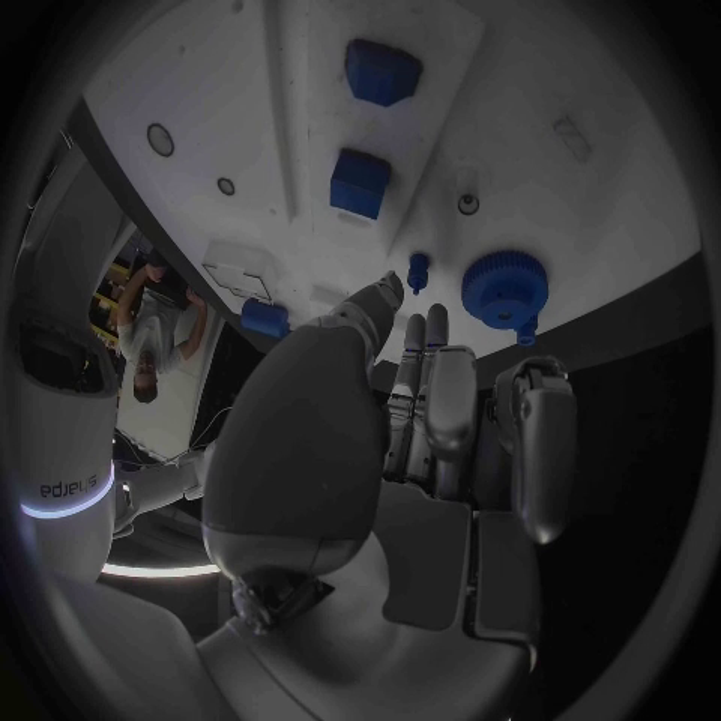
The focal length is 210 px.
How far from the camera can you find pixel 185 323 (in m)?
1.139

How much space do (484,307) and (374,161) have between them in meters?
0.094

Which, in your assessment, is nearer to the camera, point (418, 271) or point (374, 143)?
point (374, 143)

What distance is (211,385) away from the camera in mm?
1185

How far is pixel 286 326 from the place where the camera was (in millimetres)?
265

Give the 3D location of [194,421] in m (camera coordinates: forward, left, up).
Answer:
(1.135, 1.194, -0.336)

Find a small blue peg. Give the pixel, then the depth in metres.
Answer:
[419, 271], 0.116 metres

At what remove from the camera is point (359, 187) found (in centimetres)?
6.6

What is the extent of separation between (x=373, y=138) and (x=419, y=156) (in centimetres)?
1.9

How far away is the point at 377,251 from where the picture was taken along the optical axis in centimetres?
12.2

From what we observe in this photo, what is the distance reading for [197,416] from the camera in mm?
1141

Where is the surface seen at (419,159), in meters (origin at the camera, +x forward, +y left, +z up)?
(0.064, -0.022, 0.064)

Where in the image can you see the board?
[571,90]

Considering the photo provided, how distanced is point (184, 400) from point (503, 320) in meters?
1.721

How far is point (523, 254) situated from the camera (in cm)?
8.7

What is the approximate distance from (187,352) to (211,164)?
1464 millimetres

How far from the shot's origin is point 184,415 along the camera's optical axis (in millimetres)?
1114

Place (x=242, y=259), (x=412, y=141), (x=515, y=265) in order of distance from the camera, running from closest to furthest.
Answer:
(x=412, y=141) < (x=515, y=265) < (x=242, y=259)
